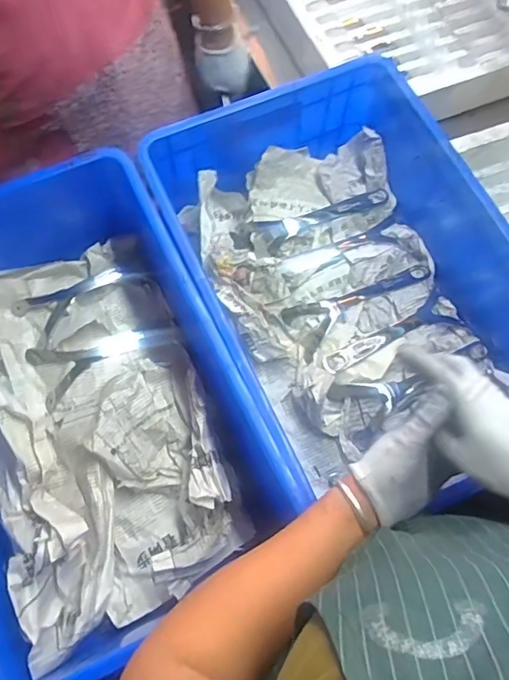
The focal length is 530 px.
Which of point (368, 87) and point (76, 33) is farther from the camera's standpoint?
point (368, 87)

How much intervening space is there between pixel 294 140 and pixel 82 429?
0.486 m

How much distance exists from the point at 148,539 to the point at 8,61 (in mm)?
593

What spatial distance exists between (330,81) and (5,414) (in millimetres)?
572

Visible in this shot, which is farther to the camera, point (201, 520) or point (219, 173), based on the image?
point (219, 173)

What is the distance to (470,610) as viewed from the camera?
0.897ft

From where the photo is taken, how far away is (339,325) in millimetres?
699

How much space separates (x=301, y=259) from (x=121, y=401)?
1.019 feet

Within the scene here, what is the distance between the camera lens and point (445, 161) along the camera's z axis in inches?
26.12

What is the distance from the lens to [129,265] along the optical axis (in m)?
0.764

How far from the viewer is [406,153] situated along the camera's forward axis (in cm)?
72.2

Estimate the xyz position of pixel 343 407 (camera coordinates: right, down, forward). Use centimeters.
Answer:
(11.2, 8.5, 67.5)

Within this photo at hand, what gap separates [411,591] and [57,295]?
2.008 feet

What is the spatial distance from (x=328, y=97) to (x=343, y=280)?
0.240 meters

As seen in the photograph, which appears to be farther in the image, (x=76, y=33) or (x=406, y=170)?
(x=406, y=170)

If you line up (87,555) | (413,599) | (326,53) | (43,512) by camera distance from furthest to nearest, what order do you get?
(326,53)
(87,555)
(43,512)
(413,599)

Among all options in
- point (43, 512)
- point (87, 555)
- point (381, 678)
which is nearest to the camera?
point (381, 678)

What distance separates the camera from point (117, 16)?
65.7 centimetres

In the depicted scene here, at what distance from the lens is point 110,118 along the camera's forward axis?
0.744m

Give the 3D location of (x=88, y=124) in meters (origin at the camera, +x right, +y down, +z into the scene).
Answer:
(-0.236, -0.304, 0.743)

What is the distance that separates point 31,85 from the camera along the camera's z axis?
0.650m

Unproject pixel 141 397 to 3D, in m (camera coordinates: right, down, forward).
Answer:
(-0.142, 0.071, 0.657)

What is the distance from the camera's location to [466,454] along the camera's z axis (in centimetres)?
42.1
